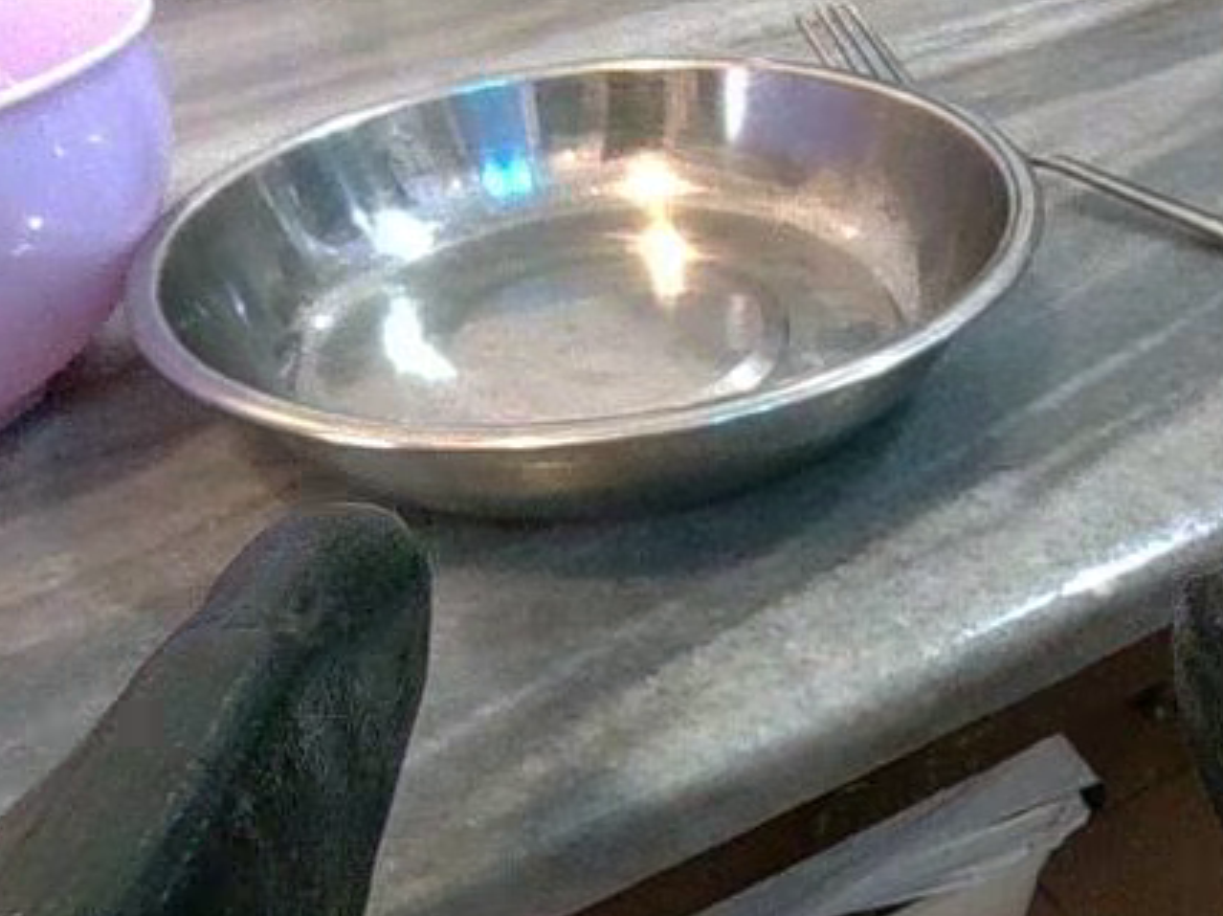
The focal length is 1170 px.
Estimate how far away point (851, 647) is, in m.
0.160
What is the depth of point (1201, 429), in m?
0.191
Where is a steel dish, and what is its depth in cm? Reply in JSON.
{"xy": [589, 259], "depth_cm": 24.1}
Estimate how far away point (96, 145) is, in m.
0.187
